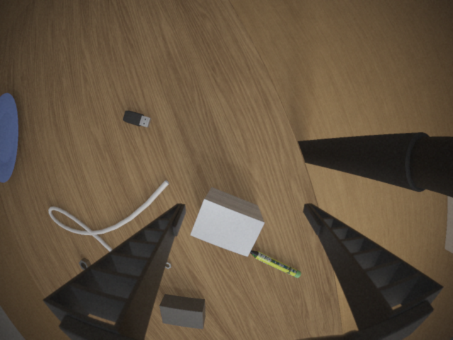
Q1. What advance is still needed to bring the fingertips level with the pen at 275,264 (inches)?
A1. 2.9in

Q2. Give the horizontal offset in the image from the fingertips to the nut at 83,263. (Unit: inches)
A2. Left: 10.0in

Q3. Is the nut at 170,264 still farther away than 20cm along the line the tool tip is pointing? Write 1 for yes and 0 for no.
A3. 0

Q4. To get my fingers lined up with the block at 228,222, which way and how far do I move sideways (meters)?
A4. Left: 0.011m

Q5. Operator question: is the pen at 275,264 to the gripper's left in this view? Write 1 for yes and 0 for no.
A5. 0

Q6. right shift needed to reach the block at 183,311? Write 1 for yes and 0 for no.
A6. 0

